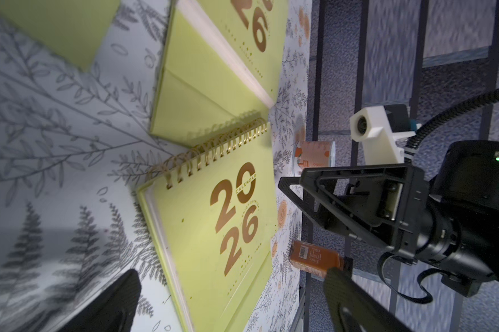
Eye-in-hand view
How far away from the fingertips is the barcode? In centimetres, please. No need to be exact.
32

